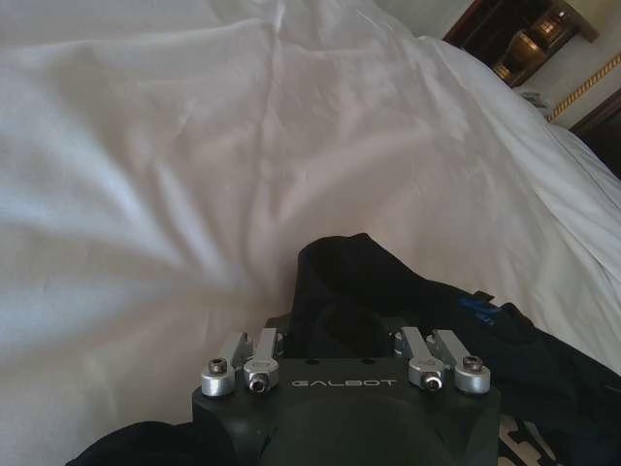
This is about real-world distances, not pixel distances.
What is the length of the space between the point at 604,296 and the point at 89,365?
0.715 m

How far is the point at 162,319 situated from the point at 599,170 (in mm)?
1694

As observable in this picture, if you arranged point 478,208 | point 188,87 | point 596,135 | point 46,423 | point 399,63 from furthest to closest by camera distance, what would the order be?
point 596,135
point 399,63
point 478,208
point 188,87
point 46,423

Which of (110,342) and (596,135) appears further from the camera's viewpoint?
(596,135)

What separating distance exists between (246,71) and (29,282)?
270 millimetres

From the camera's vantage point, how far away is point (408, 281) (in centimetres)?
24.9

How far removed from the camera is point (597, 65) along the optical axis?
6.312 feet

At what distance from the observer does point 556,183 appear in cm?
82.8

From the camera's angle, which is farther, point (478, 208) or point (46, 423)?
point (478, 208)

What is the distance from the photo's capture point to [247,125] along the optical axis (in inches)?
11.33

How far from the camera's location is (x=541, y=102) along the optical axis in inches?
75.44

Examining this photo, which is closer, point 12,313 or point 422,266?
point 12,313

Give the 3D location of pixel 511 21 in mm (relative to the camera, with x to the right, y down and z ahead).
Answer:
(1578, -1711, 2999)

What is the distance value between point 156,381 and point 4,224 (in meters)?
0.082

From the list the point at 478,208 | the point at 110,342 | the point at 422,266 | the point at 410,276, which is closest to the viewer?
the point at 110,342

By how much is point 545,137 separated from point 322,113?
0.797 meters

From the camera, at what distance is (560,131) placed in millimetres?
1540

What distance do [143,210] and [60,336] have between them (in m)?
0.066

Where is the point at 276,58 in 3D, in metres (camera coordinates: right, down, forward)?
(-0.039, -0.190, 0.402)

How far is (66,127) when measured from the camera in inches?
7.24

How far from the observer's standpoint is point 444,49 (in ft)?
4.255

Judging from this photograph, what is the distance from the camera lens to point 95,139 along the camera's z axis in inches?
7.47

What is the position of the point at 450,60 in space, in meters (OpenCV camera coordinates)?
(0.454, -0.582, 1.247)
